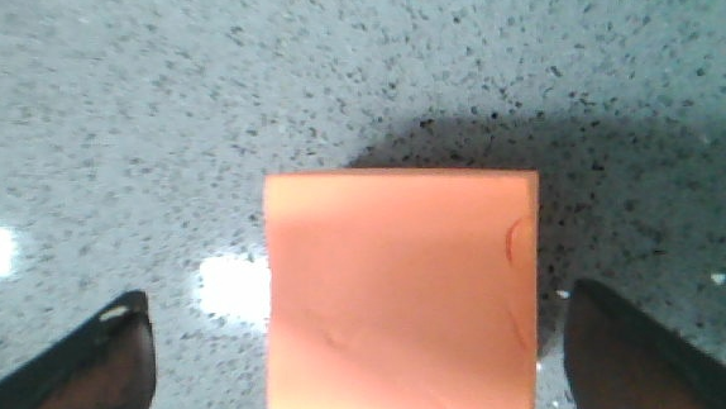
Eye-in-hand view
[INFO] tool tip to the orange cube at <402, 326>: 0.007 m.
